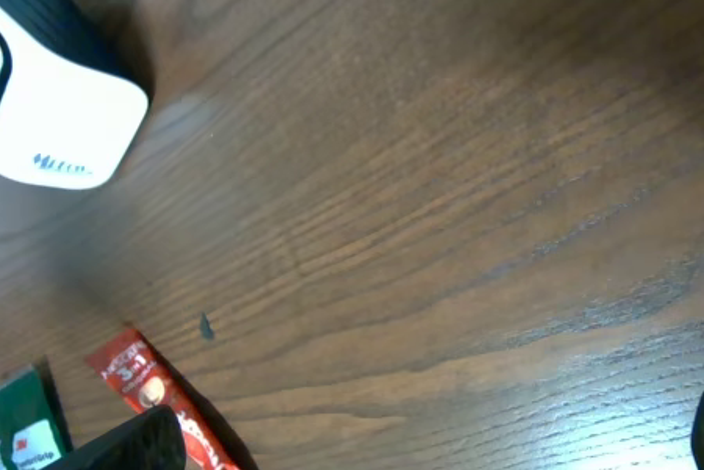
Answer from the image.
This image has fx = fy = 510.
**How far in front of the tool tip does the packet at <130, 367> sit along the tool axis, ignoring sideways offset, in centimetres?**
19.3 centimetres more.

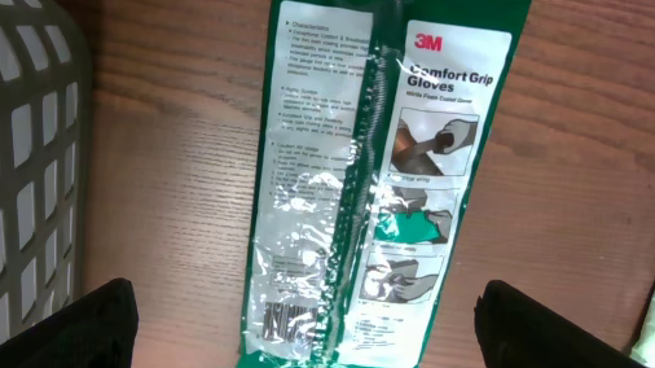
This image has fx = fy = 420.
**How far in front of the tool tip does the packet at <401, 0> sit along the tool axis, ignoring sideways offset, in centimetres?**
16.8 centimetres more.

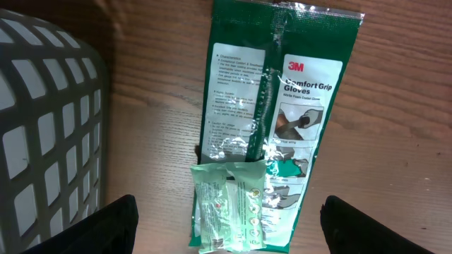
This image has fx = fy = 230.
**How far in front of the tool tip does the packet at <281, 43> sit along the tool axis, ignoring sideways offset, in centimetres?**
16.3 centimetres more.

